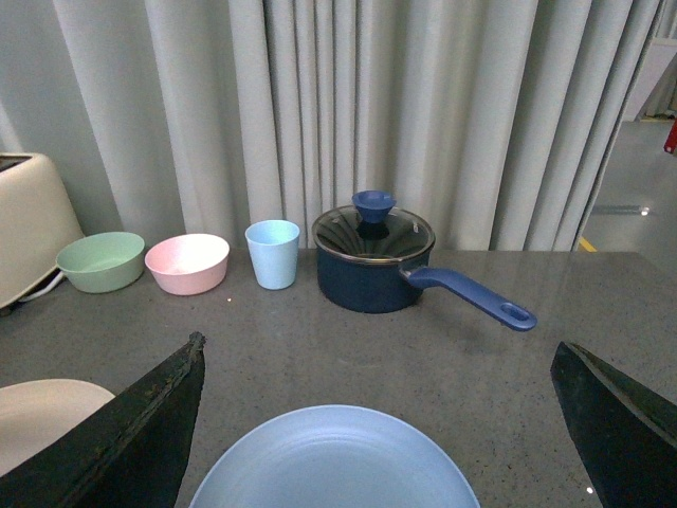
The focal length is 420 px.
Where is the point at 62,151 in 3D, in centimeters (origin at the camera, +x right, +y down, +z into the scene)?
(-43.0, -16.7, 65.0)

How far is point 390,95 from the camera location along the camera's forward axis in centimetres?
61.9

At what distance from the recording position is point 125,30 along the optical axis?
1.856ft

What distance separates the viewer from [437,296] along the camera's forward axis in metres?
0.60

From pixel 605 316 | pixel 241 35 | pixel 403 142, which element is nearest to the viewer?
pixel 241 35

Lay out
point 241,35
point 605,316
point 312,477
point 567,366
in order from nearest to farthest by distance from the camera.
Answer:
1. point 567,366
2. point 312,477
3. point 241,35
4. point 605,316

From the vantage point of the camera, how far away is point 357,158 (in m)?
0.64

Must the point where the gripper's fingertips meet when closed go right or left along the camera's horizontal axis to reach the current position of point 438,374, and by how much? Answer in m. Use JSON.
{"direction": "right", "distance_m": 0.103}

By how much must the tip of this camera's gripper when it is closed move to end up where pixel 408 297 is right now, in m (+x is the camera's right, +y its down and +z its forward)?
(0.086, 0.029, 0.466)

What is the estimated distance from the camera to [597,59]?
0.55 meters

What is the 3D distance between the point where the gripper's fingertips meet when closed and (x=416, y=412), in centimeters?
35.8

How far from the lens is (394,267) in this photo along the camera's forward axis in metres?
0.52

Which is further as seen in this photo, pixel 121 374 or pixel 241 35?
pixel 241 35

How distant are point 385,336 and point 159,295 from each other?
32.1 centimetres

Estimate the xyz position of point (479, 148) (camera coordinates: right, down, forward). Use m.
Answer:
(0.214, -0.168, 0.640)

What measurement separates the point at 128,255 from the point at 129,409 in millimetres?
662

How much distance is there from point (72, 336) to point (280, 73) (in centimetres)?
43.0

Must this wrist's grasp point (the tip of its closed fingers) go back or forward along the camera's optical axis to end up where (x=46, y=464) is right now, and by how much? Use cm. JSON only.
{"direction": "back", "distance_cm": 3.8}

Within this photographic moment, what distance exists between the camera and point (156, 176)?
68.0cm

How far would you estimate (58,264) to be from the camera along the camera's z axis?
0.58m

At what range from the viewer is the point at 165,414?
0.263 feet

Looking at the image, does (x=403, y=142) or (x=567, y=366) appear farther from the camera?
(x=403, y=142)

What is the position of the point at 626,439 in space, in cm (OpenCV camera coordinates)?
(5.3, 3.3, 7.7)

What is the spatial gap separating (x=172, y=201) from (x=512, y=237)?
0.58m

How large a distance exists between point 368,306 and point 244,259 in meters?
0.23

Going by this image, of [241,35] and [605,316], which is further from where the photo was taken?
[605,316]

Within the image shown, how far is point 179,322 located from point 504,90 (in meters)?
0.54
